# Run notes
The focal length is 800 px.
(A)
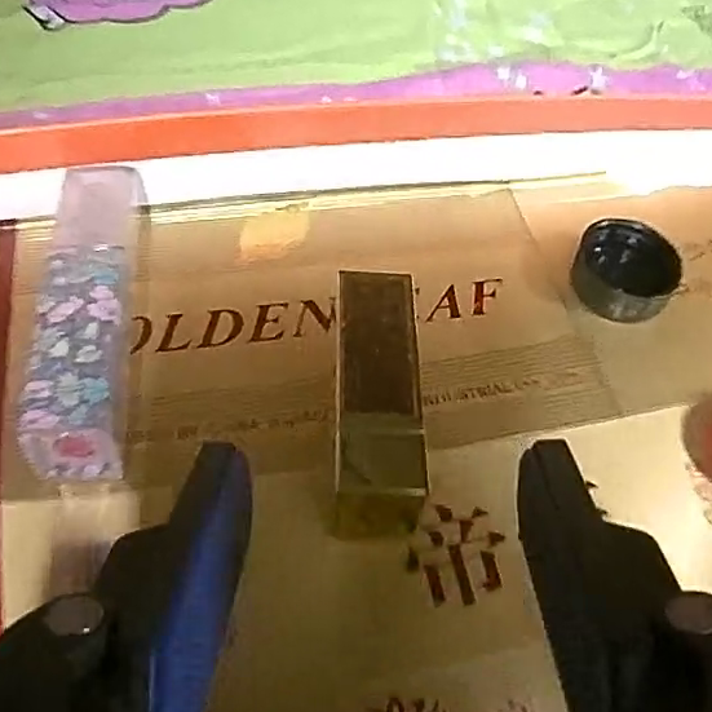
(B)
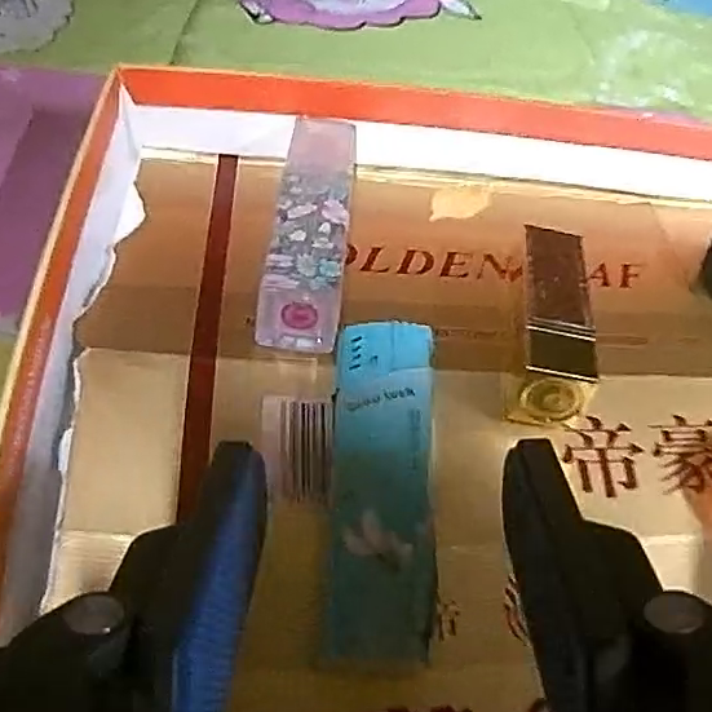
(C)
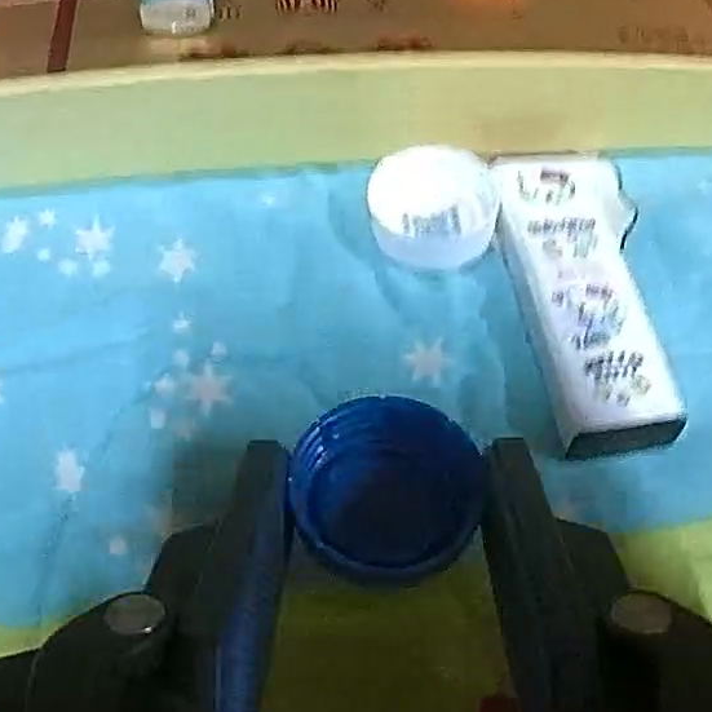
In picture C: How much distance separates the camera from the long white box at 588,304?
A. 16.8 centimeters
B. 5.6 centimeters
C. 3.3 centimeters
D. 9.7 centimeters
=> A. 16.8 centimeters
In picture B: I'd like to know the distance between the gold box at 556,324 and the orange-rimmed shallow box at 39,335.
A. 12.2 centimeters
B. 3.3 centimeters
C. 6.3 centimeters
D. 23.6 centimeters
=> A. 12.2 centimeters
